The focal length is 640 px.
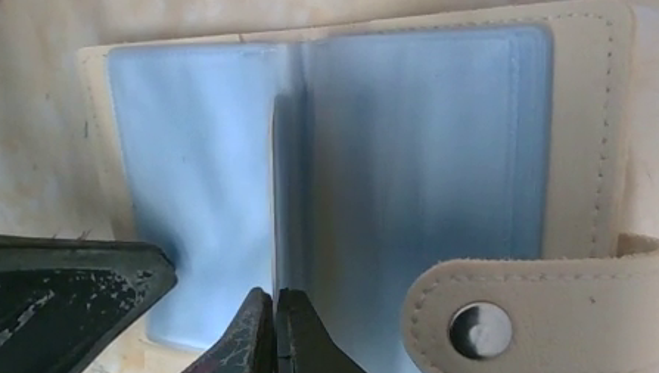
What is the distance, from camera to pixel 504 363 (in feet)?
0.369

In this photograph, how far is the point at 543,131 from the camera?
0.425 feet

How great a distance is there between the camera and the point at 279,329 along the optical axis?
11.6 centimetres

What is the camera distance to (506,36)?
0.428 ft

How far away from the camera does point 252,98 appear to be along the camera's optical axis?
0.562 ft

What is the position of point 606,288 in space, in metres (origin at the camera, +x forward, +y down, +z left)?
(0.112, 0.018, -0.048)

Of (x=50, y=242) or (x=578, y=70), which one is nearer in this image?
(x=578, y=70)

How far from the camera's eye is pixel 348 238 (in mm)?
169

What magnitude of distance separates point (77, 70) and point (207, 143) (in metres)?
0.067

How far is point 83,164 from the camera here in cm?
22.2

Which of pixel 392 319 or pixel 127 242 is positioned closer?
pixel 392 319

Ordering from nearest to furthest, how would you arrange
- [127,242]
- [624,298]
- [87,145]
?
[624,298] < [127,242] < [87,145]

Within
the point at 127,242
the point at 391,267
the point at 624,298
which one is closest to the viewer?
the point at 624,298

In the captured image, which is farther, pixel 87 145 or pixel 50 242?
pixel 87 145

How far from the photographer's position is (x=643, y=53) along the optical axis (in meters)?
0.134

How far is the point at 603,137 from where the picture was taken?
0.122 meters

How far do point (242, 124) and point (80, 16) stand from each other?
0.258ft

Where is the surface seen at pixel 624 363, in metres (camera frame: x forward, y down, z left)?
(0.114, 0.031, -0.052)

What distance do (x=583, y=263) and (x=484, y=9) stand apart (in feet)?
0.193

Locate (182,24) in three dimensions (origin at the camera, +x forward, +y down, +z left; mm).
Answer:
(189, -48, 44)

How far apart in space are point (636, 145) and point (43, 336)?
0.159 metres

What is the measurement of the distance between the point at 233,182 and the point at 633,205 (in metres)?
0.102

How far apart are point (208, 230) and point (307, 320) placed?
80 millimetres
